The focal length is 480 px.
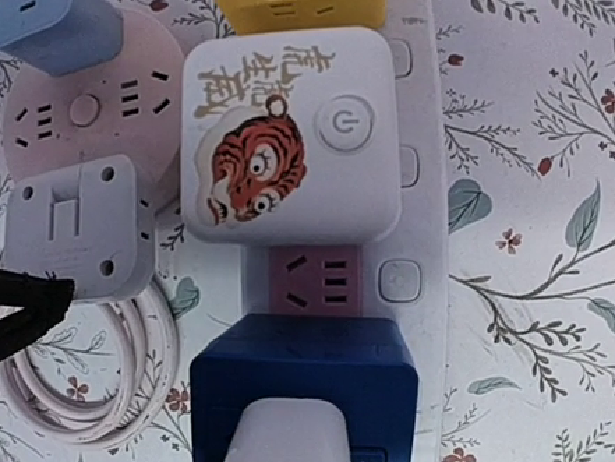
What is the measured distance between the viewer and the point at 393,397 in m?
0.111

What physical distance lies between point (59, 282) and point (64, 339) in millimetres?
89

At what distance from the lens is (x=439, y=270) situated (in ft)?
0.557

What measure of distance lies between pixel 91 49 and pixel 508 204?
7.39 inches

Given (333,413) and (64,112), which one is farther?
(64,112)

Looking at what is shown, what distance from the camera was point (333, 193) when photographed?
11.4 centimetres

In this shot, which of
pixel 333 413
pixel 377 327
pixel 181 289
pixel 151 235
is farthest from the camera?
pixel 181 289

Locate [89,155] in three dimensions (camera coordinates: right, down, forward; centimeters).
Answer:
(-9.2, -3.3, 18.6)

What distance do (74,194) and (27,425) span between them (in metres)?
0.151

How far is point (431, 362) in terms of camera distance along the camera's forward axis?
0.549 ft

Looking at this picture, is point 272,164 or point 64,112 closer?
point 272,164

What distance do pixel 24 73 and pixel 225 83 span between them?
140 millimetres

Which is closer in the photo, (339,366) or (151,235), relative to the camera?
(339,366)

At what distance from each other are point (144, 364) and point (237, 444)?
13.9cm

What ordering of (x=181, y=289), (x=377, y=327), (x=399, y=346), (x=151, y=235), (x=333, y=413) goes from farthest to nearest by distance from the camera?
(x=181, y=289), (x=151, y=235), (x=377, y=327), (x=399, y=346), (x=333, y=413)

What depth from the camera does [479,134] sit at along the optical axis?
0.646 ft

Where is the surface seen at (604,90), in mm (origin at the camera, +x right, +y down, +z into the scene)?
(141, -68, 190)

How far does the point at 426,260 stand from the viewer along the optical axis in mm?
170

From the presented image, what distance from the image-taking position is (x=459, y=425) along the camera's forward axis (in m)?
0.195

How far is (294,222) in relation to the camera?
11.6 centimetres

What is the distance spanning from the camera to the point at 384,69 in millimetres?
114

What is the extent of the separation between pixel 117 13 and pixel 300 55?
11.4cm

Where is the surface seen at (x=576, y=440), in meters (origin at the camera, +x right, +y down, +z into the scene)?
(0.131, 0.097, 0.188)
